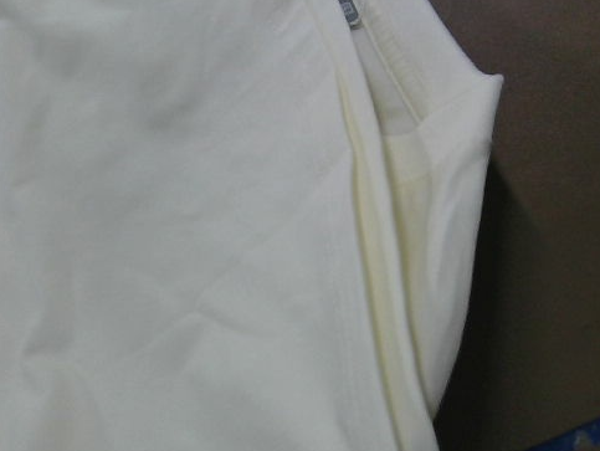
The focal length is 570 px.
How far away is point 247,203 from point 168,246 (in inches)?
1.87

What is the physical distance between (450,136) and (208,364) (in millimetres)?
136

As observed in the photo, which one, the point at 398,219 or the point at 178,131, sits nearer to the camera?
the point at 398,219

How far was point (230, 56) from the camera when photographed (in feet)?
0.85

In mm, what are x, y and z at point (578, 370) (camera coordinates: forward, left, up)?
(225, -111, -58)

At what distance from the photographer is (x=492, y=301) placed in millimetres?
237

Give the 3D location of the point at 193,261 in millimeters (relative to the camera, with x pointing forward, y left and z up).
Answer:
(263, 48, -16)

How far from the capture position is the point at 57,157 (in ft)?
0.96

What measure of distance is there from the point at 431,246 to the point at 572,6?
0.391ft

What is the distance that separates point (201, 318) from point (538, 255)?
144 millimetres

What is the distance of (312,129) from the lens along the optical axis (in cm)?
23.1

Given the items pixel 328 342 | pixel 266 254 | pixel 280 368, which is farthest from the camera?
pixel 266 254

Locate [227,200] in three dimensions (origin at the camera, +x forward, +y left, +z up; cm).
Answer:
(25.7, 3.2, 1.1)

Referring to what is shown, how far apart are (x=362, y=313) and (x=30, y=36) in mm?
225

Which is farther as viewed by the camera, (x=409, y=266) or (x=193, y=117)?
(x=193, y=117)

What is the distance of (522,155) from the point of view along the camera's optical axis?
0.752 feet

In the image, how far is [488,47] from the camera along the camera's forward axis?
22.9 centimetres

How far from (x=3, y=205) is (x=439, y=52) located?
234 mm

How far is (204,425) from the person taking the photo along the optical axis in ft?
0.79

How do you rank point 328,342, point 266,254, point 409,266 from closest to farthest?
point 409,266
point 328,342
point 266,254

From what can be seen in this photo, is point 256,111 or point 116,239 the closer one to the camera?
point 256,111

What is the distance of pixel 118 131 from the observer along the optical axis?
28.1 cm

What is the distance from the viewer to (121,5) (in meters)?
0.28
